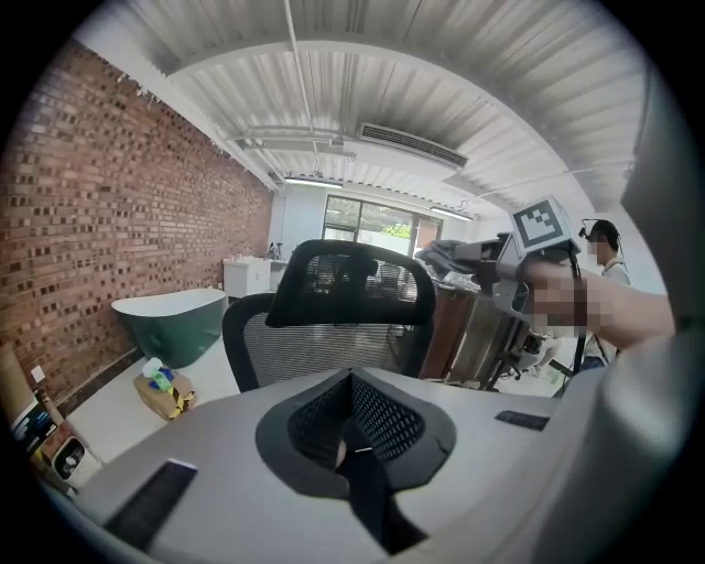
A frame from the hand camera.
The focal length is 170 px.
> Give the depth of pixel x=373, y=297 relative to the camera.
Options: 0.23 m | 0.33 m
0.33 m
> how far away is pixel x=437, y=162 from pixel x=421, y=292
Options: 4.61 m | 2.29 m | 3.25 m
2.29 m
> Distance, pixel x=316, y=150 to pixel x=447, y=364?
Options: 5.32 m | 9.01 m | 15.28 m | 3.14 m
3.14 m
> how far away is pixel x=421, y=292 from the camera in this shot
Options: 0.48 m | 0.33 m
0.33 m
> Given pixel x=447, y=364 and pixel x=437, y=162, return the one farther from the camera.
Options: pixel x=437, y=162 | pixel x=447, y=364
pixel x=437, y=162
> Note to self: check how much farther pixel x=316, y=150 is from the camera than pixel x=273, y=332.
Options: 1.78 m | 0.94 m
1.78 m
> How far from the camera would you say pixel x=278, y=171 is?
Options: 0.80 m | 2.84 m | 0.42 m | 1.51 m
2.84 m
